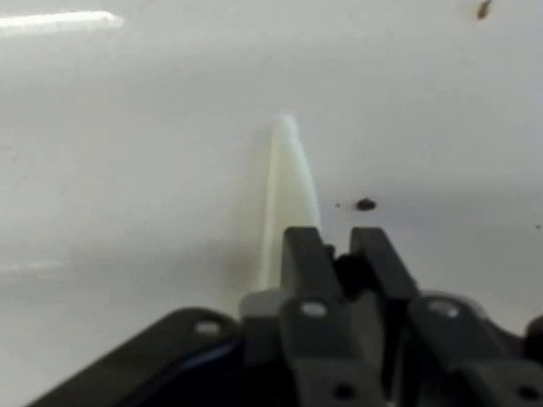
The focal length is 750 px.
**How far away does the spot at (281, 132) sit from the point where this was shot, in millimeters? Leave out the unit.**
189

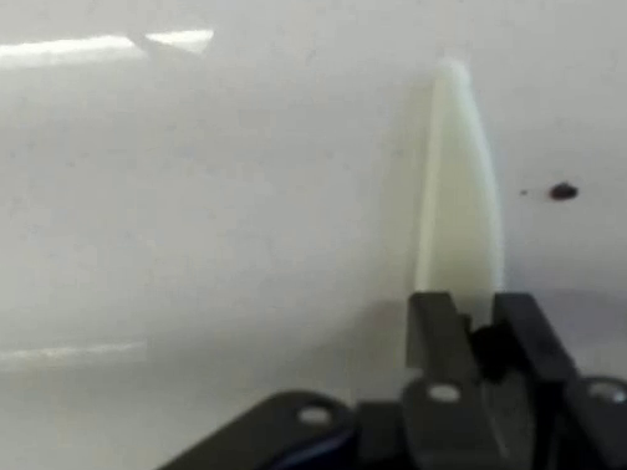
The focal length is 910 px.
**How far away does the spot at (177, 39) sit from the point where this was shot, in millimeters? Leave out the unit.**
159

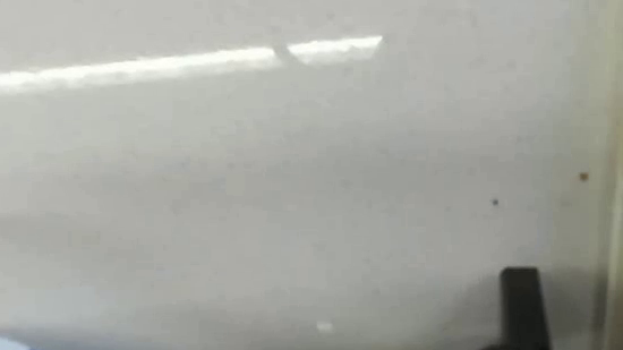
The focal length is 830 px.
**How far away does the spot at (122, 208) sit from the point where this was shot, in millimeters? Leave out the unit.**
175

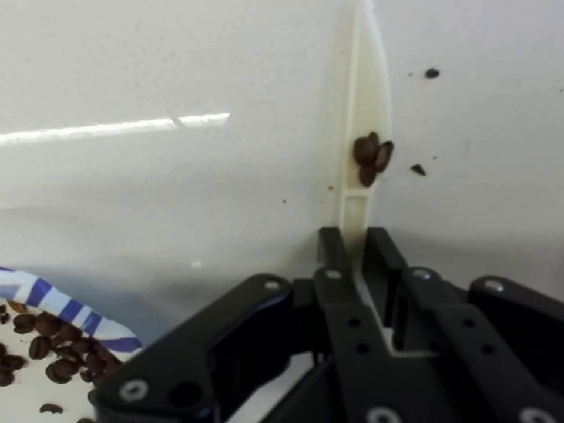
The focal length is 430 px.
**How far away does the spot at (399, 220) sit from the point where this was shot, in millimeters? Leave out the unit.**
170

